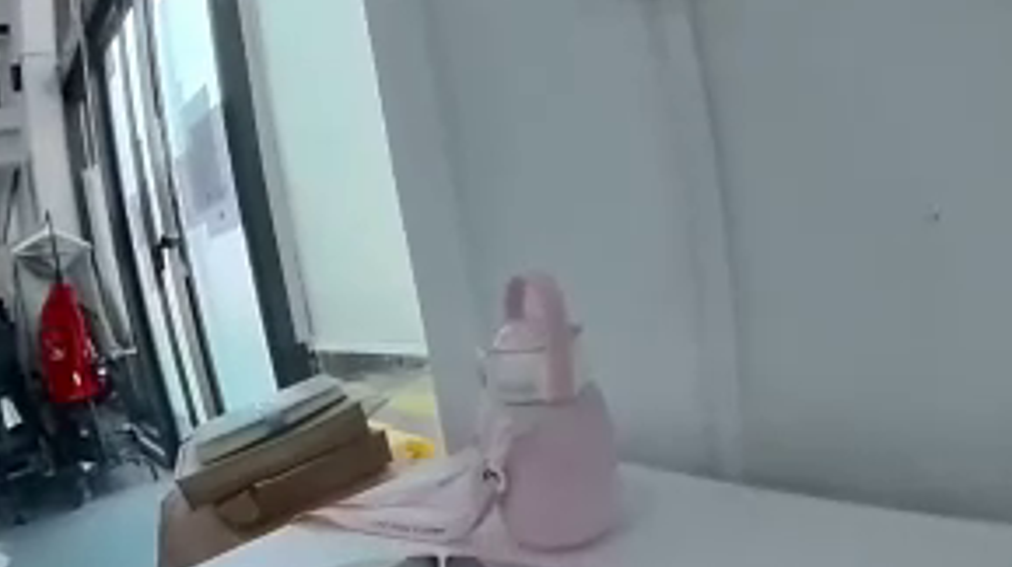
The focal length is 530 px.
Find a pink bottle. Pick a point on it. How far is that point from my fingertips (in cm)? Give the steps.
Where the fingertips would meet: pixel (422, 543), depth: about 10.7 cm
Pink bottle: pixel (544, 425), depth: about 35.6 cm
Forward = object depth - fingertip depth = 35.6 - 10.7 = 24.9 cm
Right of the fingertips: about 6.9 cm
Down from the fingertips: about 3.7 cm
Total distance = sqrt(forward^2 + right^2 + down^2) = sqrt(24.9^2 + 6.9^2 + 3.7^2) = 26.1 cm
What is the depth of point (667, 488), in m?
0.433
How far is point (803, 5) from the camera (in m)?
0.348
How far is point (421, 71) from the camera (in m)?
0.593
